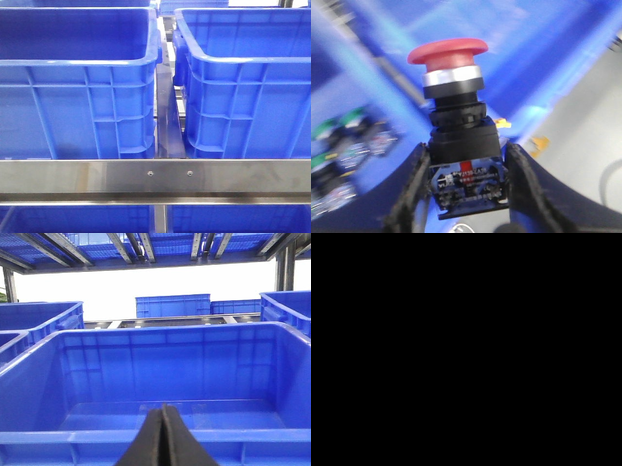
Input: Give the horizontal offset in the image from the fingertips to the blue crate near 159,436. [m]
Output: left by 0.002
